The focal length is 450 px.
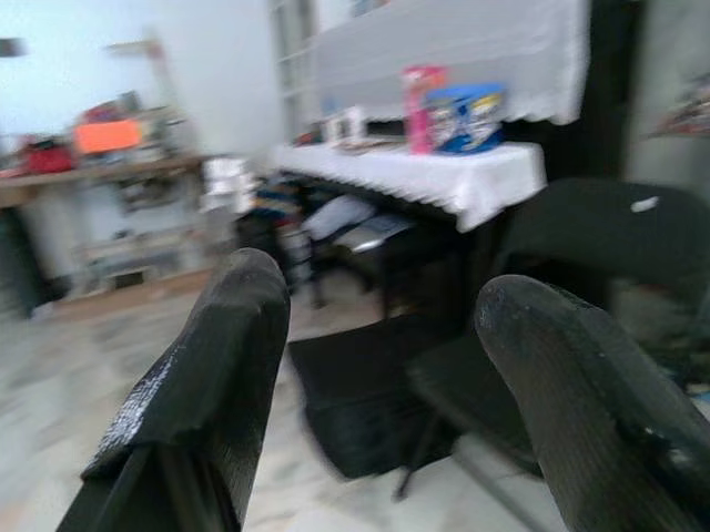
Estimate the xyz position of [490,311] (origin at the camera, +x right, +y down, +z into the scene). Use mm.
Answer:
(31, 10, 103)

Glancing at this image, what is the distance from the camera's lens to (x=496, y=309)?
0.328 feet

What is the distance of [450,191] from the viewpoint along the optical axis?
1.157m

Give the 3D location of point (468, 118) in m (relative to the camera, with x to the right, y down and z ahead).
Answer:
(0.312, -0.422, 1.250)

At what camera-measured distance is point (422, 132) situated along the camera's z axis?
133.1cm

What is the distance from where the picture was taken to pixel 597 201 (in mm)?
940

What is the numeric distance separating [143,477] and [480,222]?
3.620ft

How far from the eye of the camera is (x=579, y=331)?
7.6 centimetres

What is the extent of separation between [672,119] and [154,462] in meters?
1.300

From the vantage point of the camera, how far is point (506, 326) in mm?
94

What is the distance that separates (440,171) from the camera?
1.185m

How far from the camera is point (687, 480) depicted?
0.087 meters

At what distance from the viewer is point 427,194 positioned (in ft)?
4.106

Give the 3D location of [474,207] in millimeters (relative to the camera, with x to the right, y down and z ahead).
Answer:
(286, -148, 1096)
